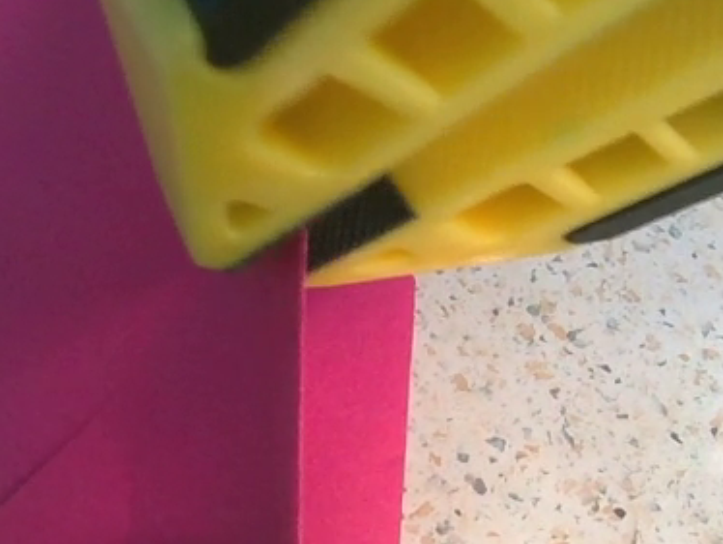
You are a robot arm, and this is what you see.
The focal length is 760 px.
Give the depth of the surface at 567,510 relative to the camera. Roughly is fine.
Approximately 142 mm.
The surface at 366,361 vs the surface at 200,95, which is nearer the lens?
The surface at 200,95.
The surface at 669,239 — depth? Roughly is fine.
Approximately 186 mm.
